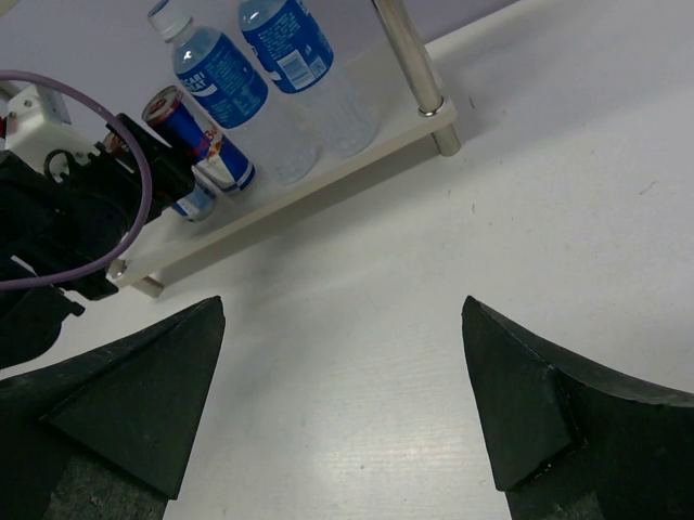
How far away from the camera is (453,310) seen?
0.389 meters

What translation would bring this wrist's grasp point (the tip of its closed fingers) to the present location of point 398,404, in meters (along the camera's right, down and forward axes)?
(0.042, 0.109, 0.218)

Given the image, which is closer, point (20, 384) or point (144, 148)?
point (20, 384)

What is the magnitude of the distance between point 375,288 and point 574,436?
372 millimetres

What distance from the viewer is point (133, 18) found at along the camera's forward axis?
60.9 centimetres

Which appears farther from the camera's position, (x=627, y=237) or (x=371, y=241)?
(x=371, y=241)

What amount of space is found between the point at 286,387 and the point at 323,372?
44 mm

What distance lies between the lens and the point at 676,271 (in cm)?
32.1

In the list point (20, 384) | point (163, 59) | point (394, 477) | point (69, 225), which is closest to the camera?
point (20, 384)

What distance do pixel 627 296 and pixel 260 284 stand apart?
0.385 meters

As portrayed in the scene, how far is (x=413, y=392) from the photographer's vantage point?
0.367 m

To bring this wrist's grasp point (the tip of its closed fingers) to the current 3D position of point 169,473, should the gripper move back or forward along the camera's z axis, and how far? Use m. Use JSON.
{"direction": "back", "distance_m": 0.041}

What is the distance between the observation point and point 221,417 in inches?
17.69

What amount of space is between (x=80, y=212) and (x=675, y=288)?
0.486 metres

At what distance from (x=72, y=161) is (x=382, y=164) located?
33.1 centimetres

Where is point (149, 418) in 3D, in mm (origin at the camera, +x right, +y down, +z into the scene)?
(-48, 37, 98)

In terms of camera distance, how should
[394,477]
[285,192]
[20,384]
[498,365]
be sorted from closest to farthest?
[20,384], [498,365], [394,477], [285,192]

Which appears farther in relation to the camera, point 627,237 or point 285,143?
point 285,143

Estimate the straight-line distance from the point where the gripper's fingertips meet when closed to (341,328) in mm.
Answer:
293

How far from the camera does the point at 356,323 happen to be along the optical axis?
0.431m

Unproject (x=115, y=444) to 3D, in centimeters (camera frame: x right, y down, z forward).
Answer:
(-4.8, 3.8, 8.5)

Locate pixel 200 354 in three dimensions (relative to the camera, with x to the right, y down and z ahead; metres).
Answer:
(-0.047, 0.029, 0.127)

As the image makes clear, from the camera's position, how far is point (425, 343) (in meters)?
0.385

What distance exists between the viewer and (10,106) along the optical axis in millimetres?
377

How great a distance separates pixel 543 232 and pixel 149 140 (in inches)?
15.62

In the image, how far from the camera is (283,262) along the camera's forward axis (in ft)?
1.732

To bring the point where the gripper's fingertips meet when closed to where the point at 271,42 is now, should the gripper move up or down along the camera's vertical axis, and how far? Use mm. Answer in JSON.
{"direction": "up", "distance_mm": 203}
